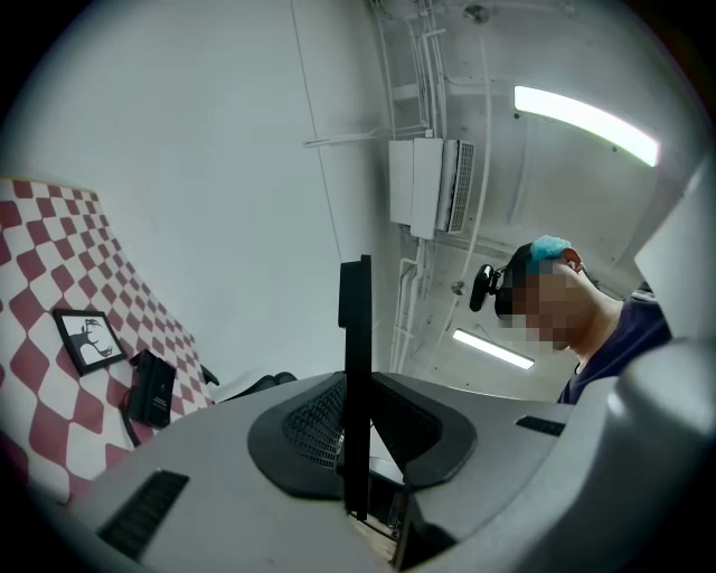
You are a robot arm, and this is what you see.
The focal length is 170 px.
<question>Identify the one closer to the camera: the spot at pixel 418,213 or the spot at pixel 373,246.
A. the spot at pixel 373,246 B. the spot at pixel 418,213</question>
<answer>B</answer>
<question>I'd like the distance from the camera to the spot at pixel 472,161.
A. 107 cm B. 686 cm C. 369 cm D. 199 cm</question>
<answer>A</answer>
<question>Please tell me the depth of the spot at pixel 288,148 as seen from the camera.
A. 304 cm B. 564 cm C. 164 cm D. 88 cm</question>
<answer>D</answer>
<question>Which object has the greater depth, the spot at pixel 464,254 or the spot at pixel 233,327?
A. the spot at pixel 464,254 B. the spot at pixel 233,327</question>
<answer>A</answer>
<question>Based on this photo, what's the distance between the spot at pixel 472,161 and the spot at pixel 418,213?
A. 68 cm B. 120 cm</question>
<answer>A</answer>
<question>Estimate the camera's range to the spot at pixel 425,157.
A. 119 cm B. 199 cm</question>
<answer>A</answer>
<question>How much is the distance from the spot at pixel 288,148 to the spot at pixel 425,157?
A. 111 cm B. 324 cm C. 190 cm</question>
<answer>A</answer>
